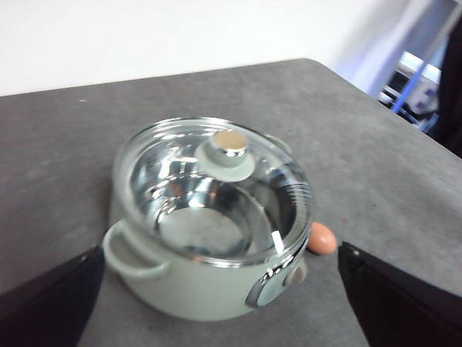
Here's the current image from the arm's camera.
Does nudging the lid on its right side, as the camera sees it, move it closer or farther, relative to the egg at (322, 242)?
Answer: farther
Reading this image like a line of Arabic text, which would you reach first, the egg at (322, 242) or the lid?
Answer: the egg
